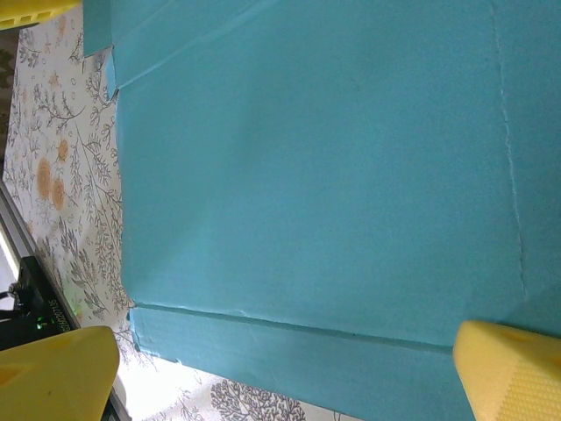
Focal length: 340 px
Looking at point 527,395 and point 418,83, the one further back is point 418,83.
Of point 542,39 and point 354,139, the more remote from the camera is point 354,139.
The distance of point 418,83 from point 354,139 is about 1 inch.
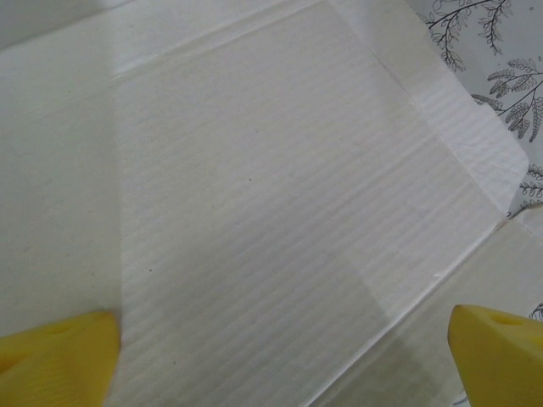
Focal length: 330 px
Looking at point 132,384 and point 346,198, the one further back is point 346,198.
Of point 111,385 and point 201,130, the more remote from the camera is point 201,130.
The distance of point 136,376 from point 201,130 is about 3 inches.
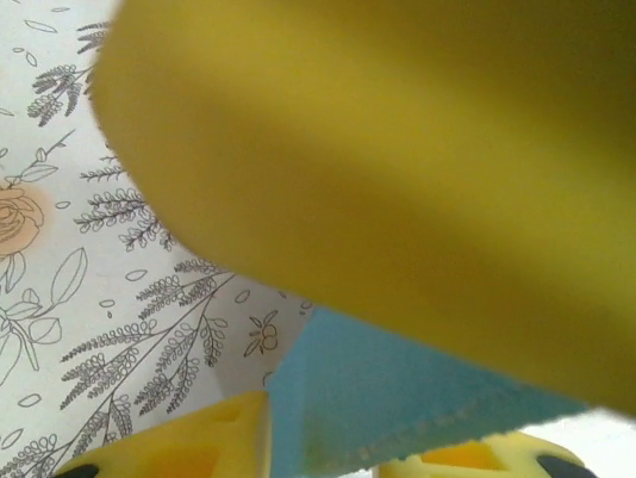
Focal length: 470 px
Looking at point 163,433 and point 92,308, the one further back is point 92,308.
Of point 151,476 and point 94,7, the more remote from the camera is point 94,7.
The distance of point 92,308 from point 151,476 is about 4 inches.
